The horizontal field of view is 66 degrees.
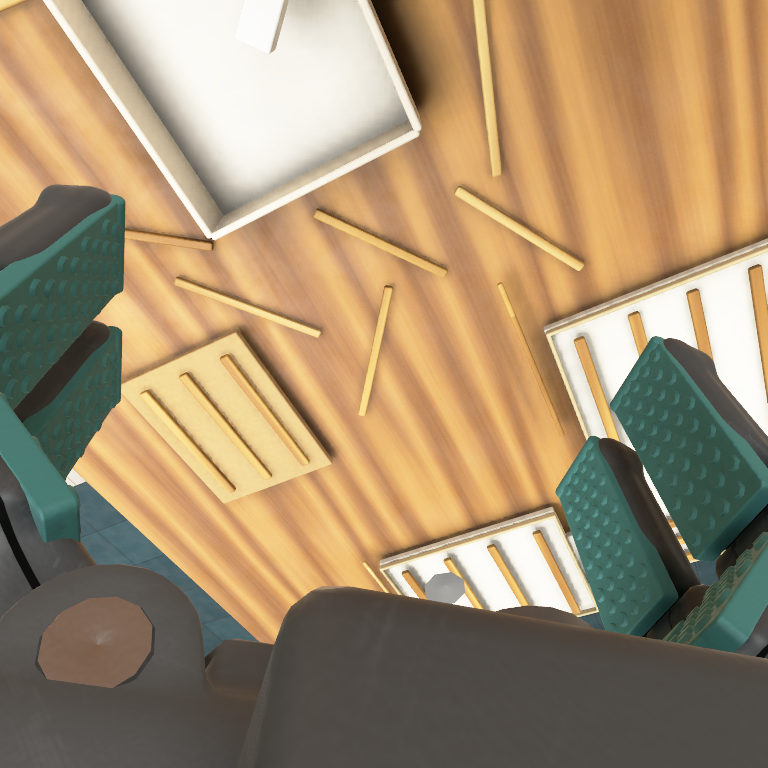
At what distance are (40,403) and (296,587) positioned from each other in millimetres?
718

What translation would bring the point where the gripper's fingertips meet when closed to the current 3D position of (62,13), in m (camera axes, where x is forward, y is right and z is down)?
(0.224, -0.194, -0.222)

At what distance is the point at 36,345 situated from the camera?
0.092 meters

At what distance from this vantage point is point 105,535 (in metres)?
1.821

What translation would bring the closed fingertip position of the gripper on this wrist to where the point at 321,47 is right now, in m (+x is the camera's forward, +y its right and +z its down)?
(0.267, -0.041, -0.226)

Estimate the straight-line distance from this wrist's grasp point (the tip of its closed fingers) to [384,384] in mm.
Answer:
447

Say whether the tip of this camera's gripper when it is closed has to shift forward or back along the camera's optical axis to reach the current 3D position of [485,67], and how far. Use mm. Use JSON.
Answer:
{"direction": "forward", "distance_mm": 280}

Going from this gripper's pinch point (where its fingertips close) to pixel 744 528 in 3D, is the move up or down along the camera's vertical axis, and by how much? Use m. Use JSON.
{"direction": "down", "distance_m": 0.028}

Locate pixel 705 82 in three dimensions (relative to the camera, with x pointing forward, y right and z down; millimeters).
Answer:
(426, 232, -218)

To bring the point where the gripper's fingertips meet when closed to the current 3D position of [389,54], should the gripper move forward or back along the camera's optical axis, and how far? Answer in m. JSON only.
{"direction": "forward", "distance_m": 0.234}

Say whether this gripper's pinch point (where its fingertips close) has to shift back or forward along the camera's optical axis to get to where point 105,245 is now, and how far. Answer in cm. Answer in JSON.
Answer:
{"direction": "back", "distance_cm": 2.7}

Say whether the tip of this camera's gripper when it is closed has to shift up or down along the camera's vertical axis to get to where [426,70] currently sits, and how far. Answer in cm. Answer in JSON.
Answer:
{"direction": "up", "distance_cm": 22.1}

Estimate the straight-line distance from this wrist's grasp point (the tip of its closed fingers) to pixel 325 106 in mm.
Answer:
351

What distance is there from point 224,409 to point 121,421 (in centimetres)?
11.8

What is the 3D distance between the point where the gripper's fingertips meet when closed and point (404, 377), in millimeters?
442

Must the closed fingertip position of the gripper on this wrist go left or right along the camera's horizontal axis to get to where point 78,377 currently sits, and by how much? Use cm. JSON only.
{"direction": "left", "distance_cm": 5.7}

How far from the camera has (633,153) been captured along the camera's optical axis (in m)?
0.455

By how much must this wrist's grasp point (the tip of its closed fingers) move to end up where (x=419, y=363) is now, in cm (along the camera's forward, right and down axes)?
(43.2, 3.6, -1.6)

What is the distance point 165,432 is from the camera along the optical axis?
60.2 centimetres

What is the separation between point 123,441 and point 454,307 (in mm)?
376
